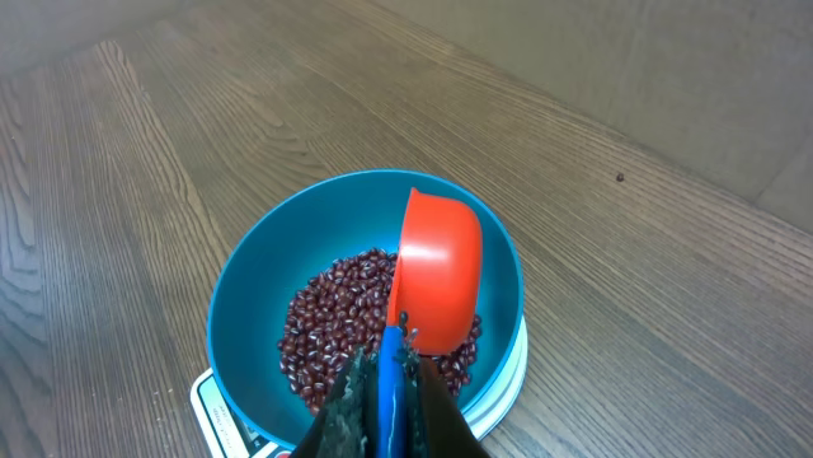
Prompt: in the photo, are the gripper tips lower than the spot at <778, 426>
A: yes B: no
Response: B

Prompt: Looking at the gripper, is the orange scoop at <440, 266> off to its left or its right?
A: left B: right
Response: B

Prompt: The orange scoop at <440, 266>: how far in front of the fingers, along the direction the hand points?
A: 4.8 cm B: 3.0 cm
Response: A

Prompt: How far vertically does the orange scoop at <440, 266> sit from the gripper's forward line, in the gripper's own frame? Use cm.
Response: 0.2 cm up

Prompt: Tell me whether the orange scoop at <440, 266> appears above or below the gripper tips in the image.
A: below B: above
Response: B

